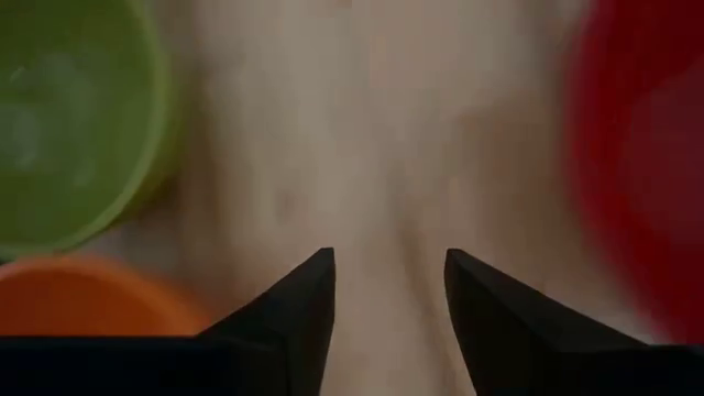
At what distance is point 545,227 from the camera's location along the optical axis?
0.745ft

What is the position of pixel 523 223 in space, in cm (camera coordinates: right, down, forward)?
(10.8, 1.5, 23.0)

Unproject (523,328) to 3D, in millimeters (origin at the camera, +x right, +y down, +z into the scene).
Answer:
(30, 23, 64)

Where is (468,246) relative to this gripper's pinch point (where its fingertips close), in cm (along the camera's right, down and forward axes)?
(6.4, 1.2, 12.7)

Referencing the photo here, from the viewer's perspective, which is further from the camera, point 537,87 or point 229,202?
point 229,202

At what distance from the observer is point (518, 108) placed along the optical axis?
0.23 meters

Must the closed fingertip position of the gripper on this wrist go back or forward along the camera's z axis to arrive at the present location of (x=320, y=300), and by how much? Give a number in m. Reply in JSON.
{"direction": "back", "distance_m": 0.029}

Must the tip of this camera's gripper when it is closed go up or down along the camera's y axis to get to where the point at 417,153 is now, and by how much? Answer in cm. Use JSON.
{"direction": "up", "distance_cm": 5.0}

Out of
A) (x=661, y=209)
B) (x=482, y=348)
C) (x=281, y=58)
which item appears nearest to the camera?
(x=482, y=348)

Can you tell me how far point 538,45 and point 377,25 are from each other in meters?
0.11

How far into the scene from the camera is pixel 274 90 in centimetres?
26.9

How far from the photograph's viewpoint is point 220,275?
27.1 centimetres

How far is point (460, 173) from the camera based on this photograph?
9.41 inches

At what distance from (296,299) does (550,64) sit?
238 millimetres

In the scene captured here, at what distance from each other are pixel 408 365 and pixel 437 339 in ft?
0.09

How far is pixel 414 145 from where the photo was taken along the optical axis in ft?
0.81

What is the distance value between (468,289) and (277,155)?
205mm

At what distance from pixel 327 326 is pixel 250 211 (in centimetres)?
19.2

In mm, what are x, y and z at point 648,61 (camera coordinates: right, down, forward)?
(180, -85, 218)

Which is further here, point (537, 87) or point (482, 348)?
point (537, 87)

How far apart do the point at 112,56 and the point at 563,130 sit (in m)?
0.33

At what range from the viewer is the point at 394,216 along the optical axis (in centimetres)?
24.6

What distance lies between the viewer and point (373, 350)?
0.24 meters

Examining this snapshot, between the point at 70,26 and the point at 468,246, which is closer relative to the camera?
the point at 468,246

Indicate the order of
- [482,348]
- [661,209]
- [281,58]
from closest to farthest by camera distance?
1. [482,348]
2. [661,209]
3. [281,58]

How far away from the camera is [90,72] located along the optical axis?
28.3 cm

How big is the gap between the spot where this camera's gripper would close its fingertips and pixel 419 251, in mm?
138
